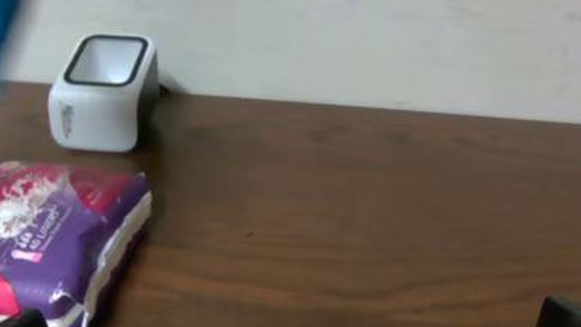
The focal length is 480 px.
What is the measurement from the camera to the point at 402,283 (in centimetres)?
34.2

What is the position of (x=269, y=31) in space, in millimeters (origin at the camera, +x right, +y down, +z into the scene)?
(-25, -155, 568)

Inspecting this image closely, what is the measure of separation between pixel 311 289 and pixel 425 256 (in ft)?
0.320

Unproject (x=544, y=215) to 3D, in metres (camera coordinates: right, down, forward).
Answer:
(0.225, 0.046, 0.426)

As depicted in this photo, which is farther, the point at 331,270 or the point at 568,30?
the point at 568,30

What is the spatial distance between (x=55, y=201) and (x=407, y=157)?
33.6cm

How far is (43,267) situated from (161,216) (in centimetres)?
13.3

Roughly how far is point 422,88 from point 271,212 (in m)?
0.288

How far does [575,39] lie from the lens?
1.797 feet

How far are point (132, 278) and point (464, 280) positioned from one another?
0.782 ft

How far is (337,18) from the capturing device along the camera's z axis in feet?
1.819

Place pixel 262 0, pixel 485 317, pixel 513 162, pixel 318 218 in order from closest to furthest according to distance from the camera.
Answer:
pixel 485 317, pixel 318 218, pixel 513 162, pixel 262 0

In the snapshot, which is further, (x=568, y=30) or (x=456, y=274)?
(x=568, y=30)

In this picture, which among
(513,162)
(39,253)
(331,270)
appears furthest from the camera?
(513,162)

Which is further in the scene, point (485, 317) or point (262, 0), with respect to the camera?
point (262, 0)

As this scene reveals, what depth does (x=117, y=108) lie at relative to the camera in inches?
17.89

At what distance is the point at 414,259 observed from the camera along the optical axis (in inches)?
14.38

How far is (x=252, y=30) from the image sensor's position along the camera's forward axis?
0.568m

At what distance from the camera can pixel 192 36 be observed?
0.576 metres

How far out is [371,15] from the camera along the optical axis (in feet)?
1.804

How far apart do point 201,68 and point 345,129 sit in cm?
19.5

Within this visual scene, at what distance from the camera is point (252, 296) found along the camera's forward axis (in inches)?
12.72

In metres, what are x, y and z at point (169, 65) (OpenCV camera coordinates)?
(-0.151, -0.121, 0.597)
